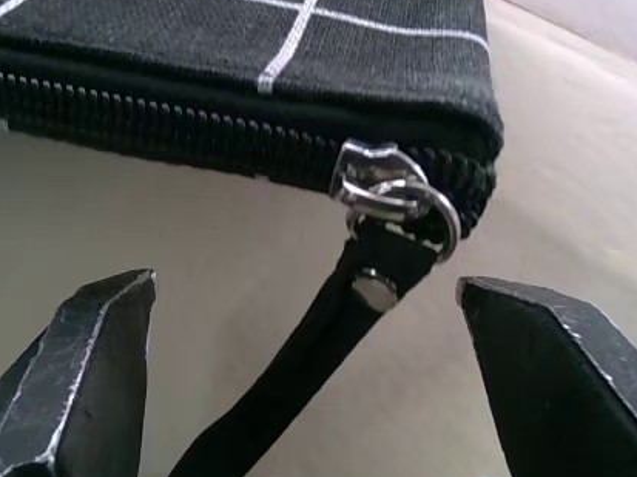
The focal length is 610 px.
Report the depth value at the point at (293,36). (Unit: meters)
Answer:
Approximately 0.107 m.
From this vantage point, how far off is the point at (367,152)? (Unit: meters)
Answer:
Around 0.086 m.
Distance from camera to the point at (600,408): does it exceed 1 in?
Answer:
Yes
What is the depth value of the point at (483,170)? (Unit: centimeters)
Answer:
Approximately 8.6 cm.
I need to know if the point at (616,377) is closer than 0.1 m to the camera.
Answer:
Yes
